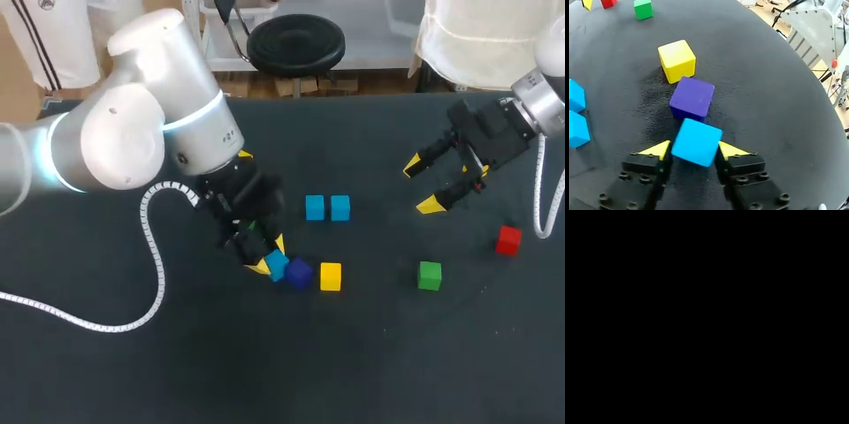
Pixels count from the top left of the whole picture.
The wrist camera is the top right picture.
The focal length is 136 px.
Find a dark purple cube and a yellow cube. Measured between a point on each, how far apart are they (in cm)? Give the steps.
Dark purple cube: at (693, 98), depth: about 11.0 cm
Yellow cube: at (677, 60), depth: about 12.6 cm
Offset in the image plane: about 3.8 cm
Depth offset = 12.6 - 11.0 = 1.6 cm
Straight-line distance = sqrt(offset in the image plane^2 + depth offset^2) = sqrt(3.8^2 + 1.6^2) = 4.1 cm
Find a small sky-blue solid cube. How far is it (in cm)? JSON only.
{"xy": [696, 141], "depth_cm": 9.2}
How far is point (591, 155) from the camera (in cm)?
10.6
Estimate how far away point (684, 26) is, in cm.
19.6
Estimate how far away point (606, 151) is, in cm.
11.1
